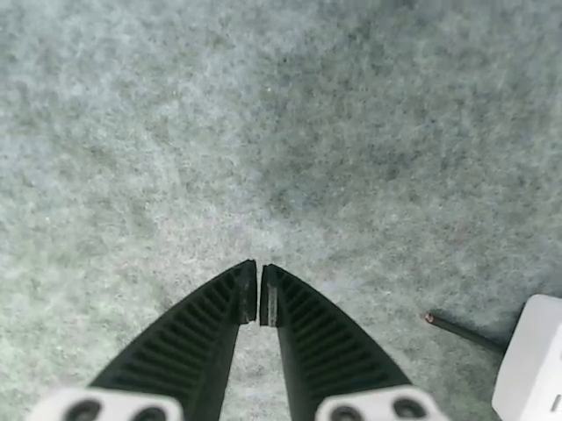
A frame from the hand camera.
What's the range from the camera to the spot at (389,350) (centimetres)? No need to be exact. It's 16 centimetres away.
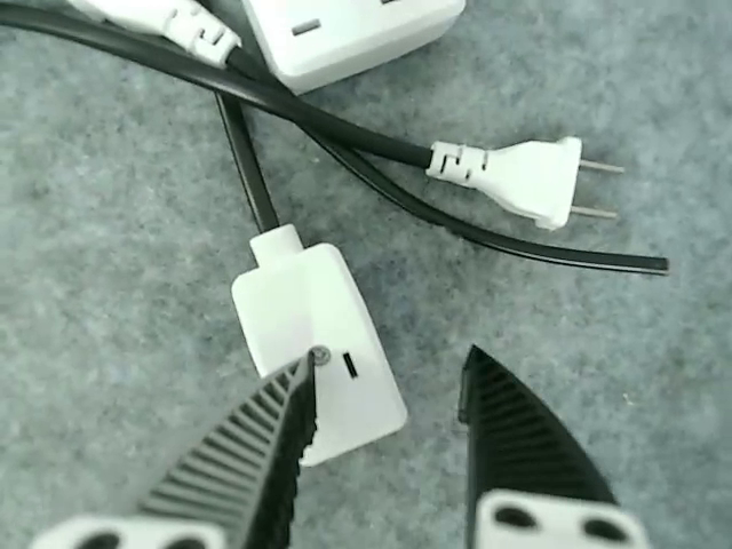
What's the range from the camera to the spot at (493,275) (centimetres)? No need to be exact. It's 15 centimetres away.
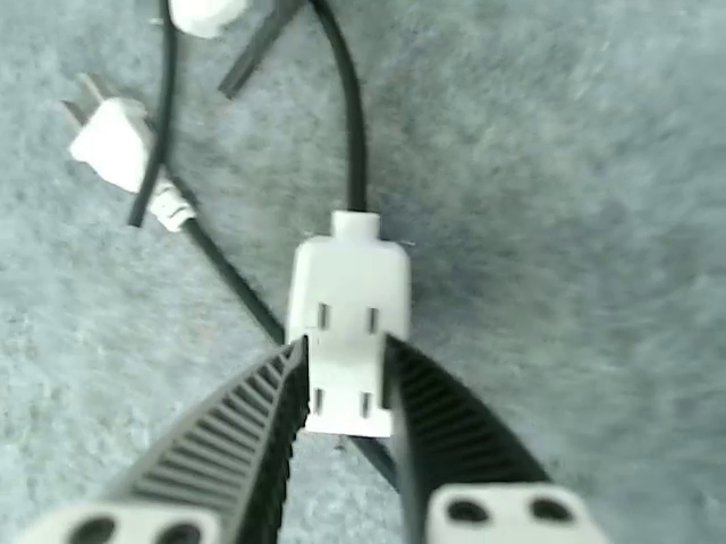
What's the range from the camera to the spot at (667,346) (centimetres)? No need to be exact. It's 12 centimetres away.
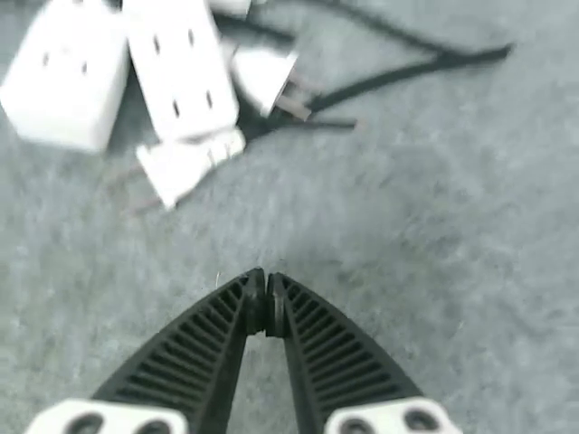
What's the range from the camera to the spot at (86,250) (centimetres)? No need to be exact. It's 15 centimetres away.
